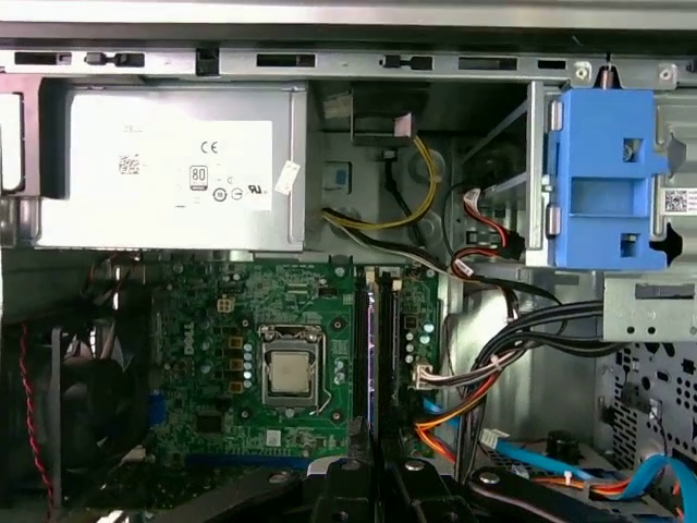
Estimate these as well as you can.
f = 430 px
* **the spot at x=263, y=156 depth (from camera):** 205 millimeters
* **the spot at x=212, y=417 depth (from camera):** 349 millimeters
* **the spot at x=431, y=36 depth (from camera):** 190 millimeters
